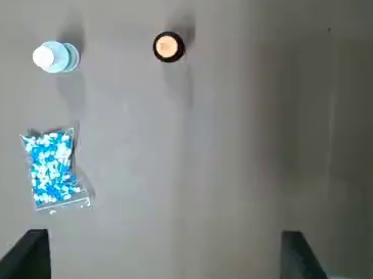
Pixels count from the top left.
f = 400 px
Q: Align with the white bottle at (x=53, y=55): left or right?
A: For the white bottle at (x=53, y=55), it's left.
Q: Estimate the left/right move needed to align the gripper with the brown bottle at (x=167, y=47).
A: 28mm left, approximately.
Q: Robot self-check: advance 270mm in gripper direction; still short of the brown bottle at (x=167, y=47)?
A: yes
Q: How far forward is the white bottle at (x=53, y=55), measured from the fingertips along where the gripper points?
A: About 401mm.
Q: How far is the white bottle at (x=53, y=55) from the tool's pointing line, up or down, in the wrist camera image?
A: I'd say 74mm up.
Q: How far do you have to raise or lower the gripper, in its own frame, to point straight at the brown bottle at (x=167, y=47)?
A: Roughly 84mm up.
